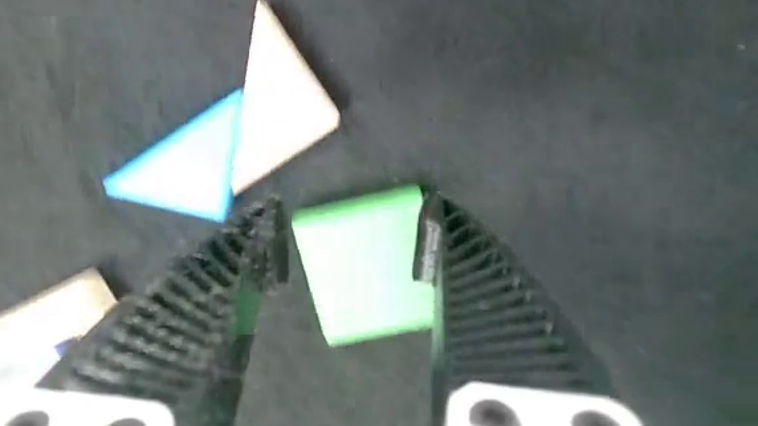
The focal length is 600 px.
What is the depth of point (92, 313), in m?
0.183
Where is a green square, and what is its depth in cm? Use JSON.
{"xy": [367, 280], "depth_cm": 15.9}
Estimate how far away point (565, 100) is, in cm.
15.1
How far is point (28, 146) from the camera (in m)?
0.172
